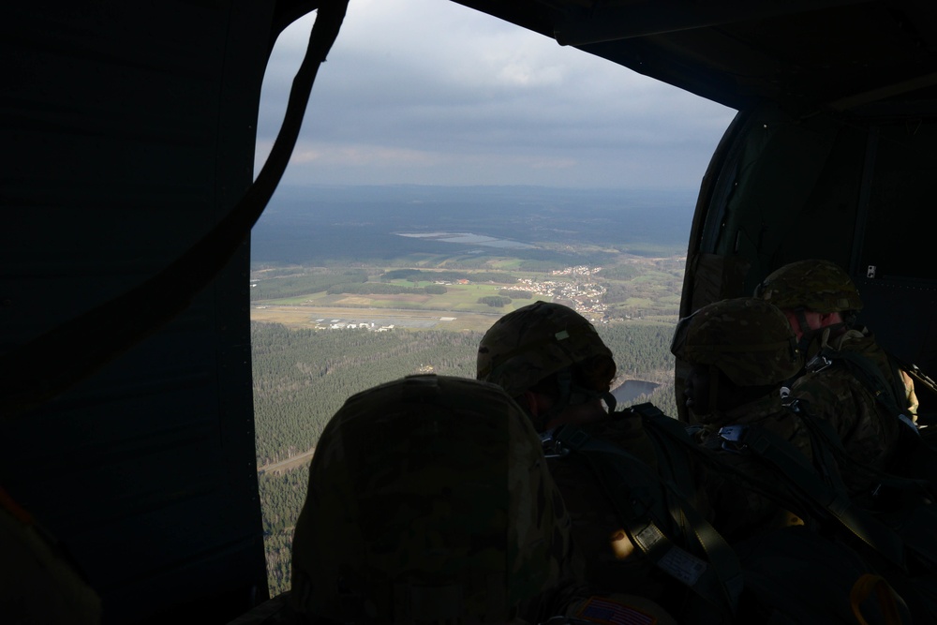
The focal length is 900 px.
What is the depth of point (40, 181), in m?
1.490
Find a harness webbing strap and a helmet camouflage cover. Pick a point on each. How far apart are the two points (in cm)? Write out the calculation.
Harness webbing strap: at (654, 516), depth: about 157.9 cm
Helmet camouflage cover: at (536, 346), depth: about 180.2 cm
Gap in the image plane: about 34.9 cm
Depth gap = 180.2 - 157.9 = 22.3 cm
Total distance = sqrt(gap in the image plane^2 + depth gap^2) = sqrt(34.9^2 + 22.3^2) = 41.4 cm
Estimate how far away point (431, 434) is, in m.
1.238
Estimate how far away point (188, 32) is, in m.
1.587
